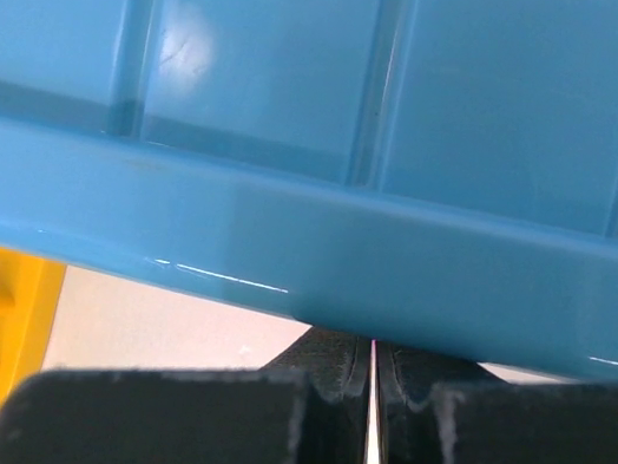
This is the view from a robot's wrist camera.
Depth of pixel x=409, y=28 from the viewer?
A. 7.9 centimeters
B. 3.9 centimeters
A. 7.9 centimeters
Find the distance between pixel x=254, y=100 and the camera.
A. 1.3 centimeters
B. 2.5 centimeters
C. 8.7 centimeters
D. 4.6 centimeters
C. 8.7 centimeters
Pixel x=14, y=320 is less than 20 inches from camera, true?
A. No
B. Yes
B. Yes
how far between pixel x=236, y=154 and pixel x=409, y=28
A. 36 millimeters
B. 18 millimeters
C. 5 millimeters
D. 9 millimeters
A. 36 millimeters
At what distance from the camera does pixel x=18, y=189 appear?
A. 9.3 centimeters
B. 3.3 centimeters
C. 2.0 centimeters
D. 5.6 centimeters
A. 9.3 centimeters
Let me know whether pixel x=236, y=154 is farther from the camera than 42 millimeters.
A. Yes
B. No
A. Yes
